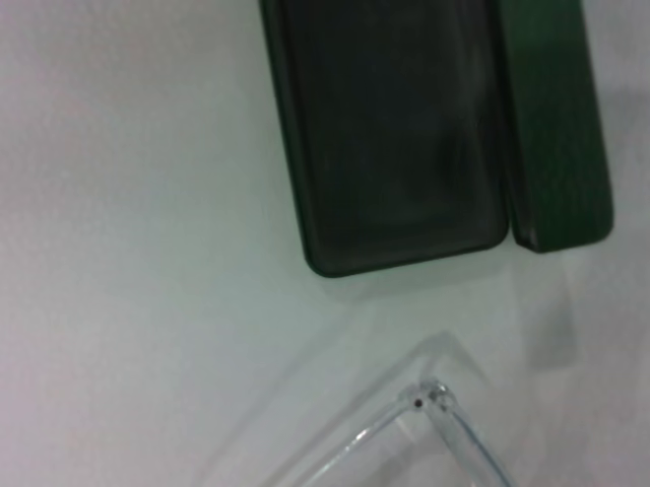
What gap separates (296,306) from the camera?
20.2 cm

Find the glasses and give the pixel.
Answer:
(439, 399)

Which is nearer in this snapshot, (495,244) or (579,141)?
(579,141)

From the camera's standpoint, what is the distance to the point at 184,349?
0.650 feet

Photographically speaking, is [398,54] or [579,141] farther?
[398,54]

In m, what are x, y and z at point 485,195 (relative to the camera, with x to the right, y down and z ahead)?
(0.049, -0.016, 0.198)

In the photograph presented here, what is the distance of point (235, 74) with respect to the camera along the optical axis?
201mm

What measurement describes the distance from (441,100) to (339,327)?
8.1 cm

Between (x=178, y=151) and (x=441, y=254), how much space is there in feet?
0.299

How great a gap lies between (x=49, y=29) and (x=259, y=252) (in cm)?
9.6

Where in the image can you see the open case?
(406,133)

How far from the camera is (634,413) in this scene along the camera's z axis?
0.214 m

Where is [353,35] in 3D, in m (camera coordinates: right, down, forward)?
(0.007, -0.067, 0.198)

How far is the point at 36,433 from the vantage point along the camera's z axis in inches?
7.59

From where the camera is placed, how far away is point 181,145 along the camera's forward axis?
19.9 cm

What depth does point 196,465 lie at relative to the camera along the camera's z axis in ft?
0.647

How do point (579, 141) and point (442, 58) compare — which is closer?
point (579, 141)

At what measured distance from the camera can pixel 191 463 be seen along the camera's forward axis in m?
0.197
